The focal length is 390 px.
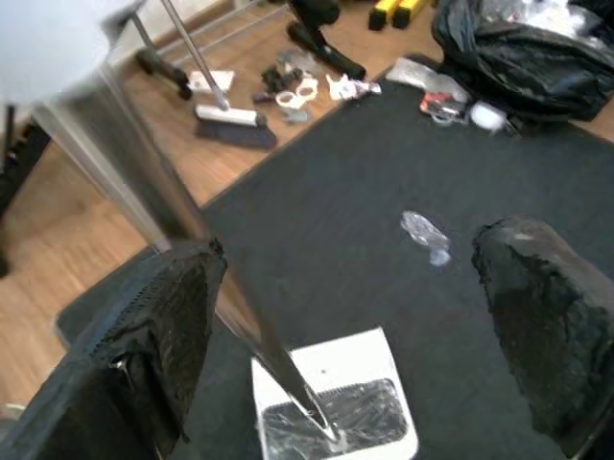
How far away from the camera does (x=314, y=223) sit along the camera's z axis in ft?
3.04

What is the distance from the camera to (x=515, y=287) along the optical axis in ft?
0.27

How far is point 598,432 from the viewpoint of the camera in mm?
64

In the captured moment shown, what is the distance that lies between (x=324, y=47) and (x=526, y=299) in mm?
1276

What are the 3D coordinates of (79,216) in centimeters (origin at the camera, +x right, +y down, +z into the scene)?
(-59.2, -2.3, 101.0)

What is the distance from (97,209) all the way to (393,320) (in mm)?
796

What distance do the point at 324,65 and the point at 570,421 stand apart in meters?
1.30

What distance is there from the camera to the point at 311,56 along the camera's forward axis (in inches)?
50.23

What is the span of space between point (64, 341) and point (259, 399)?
0.45 meters

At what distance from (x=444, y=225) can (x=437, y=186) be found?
115mm

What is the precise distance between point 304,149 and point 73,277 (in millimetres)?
653

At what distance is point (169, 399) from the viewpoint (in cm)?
6.9

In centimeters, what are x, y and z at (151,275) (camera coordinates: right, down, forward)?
(-2.9, 1.0, 7.3)

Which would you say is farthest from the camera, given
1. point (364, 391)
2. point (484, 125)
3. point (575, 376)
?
point (484, 125)

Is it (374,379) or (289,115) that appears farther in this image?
(289,115)

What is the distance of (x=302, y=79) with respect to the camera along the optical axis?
1223mm

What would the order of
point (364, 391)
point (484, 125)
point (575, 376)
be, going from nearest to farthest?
point (575, 376)
point (364, 391)
point (484, 125)

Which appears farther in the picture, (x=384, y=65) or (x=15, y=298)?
(x=384, y=65)

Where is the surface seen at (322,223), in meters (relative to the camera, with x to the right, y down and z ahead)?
(0.038, -0.003, 0.924)

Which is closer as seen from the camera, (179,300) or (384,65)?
(179,300)

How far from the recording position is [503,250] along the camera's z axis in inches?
3.33

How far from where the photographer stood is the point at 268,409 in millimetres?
713

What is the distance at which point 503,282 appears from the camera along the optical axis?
85mm
